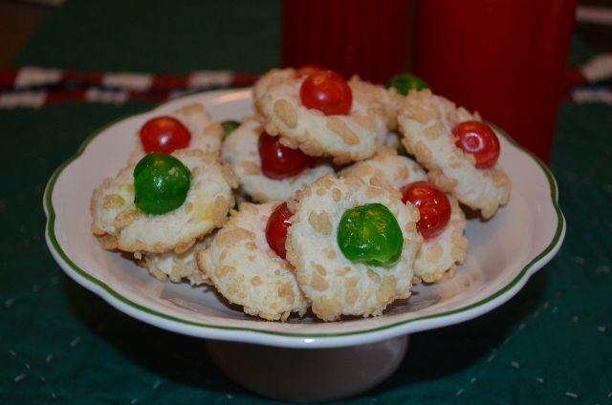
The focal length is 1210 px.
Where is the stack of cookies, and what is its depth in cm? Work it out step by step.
Pixel: (306, 195)
Endpoints: (94, 215), (507, 178)
Size in pixels = √((507 − 94)² + (215 − 178)²) = 415 px
Actual size ≈ 15.5 cm
Distance = focal length × actual size / size in pixels = 1210 × 15.5 / 415 = 45.2 cm
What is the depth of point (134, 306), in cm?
40.7
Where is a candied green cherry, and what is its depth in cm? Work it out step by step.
Pixel: (370, 235)
Endpoints: (340, 218), (401, 254)
Size in pixels = √((401 − 340)² + (254 − 218)²) = 71 px
Actual size ≈ 2.4 cm
Distance = focal length × actual size / size in pixels = 1210 × 2.4 / 71 = 40.9 cm
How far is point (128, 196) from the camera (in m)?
0.454
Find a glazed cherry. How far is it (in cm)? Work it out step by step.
Pixel: (428, 207)
Endpoints: (415, 181), (441, 232)
Size in pixels = √((441 − 415)² + (232 − 181)²) = 57 px
Actual size ≈ 2.1 cm
Distance = focal length × actual size / size in pixels = 1210 × 2.1 / 57 = 44.6 cm
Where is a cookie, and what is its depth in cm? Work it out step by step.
Pixel: (321, 126)
Endpoints: (256, 105), (392, 126)
Size in pixels = √((392 − 256)² + (126 − 105)²) = 138 px
Actual size ≈ 5.2 cm
Distance = focal length × actual size / size in pixels = 1210 × 5.2 / 138 = 45.6 cm
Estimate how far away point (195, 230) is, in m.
0.440
